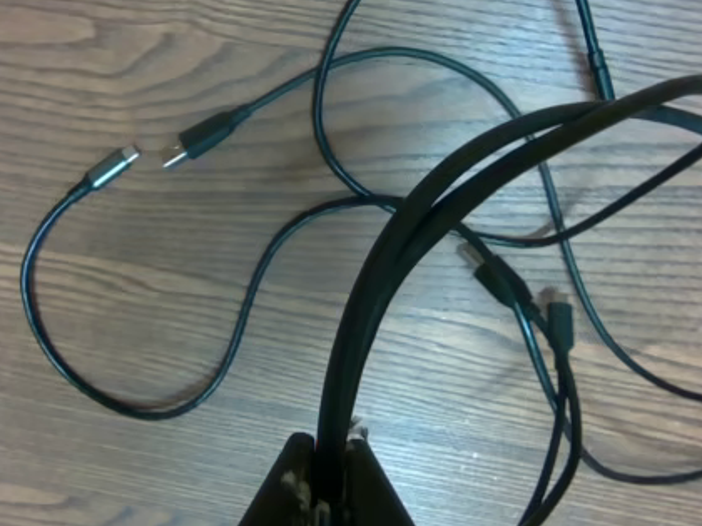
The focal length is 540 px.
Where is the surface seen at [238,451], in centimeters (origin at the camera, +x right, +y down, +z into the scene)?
(-6.8, 11.4, 32.3)

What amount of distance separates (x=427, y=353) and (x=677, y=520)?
18.3 centimetres

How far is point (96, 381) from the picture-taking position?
315 mm

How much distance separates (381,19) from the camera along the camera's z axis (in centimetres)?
25.9

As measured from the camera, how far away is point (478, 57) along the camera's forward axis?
10.30 inches

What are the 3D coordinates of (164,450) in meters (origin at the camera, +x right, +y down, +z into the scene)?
(-0.114, 0.114, 0.325)

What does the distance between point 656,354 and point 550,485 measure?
0.097m

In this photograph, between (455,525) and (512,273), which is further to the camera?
(455,525)

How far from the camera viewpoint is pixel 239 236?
0.947ft

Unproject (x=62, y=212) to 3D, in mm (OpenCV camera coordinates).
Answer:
(-157, -27, 290)

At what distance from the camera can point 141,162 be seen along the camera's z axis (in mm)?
281

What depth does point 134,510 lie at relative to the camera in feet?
1.108

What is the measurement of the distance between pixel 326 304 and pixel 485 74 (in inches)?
5.57

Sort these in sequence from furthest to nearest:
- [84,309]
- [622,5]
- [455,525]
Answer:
[455,525] → [84,309] → [622,5]

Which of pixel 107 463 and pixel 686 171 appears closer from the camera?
pixel 686 171

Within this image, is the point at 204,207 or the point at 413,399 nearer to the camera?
the point at 204,207

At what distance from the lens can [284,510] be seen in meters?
0.066

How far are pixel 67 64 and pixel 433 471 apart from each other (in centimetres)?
29.9

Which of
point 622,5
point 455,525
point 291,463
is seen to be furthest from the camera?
point 455,525

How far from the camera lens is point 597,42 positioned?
0.257 metres

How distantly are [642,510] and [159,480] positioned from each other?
0.956 feet

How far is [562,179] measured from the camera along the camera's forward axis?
0.898 ft

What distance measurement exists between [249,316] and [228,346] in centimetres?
2.3
